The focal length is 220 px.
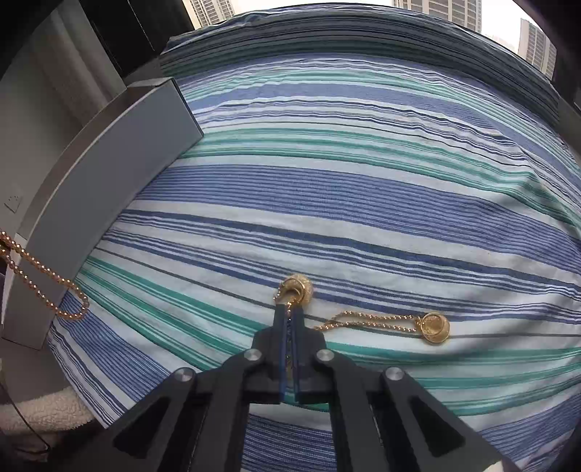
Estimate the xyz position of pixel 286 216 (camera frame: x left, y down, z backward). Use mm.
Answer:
(1, -27, -179)

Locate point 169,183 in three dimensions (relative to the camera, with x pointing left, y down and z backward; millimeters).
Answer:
(143, -81, -234)

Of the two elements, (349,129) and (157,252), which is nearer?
(157,252)

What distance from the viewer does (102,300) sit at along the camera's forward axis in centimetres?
18.3

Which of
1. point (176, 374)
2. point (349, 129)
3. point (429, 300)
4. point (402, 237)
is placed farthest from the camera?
point (349, 129)

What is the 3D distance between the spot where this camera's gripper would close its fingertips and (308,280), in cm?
3.0

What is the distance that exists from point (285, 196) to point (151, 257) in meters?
0.142

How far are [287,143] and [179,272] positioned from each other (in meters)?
0.168

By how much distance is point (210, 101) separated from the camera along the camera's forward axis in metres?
0.321

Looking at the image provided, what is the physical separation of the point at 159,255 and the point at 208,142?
160 millimetres

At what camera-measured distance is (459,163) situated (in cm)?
17.0

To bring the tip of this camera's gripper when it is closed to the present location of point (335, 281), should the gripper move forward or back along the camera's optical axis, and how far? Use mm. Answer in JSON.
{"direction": "forward", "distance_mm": 19}

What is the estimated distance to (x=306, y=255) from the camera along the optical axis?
0.161 m

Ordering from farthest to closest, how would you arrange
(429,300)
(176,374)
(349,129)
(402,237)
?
1. (349,129)
2. (402,237)
3. (429,300)
4. (176,374)

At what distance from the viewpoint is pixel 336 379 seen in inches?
2.58

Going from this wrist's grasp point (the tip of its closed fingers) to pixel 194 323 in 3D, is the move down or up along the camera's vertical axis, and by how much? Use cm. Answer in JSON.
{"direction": "down", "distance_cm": 1.9}

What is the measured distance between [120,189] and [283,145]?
207 millimetres

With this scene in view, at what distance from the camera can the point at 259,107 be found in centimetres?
27.0

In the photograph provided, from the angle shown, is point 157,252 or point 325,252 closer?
point 325,252

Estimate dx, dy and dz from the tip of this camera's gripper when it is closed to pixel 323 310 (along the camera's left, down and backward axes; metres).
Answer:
(-0.022, 0.003, -0.013)

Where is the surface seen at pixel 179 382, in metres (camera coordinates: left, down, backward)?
(0.037, 0.045, -0.061)

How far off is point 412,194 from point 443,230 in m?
0.041

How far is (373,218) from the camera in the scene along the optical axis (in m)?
0.163

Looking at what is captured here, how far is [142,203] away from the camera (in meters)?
0.230

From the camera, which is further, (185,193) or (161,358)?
(185,193)

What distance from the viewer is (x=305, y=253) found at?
16.2 cm

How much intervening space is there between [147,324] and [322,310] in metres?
0.151
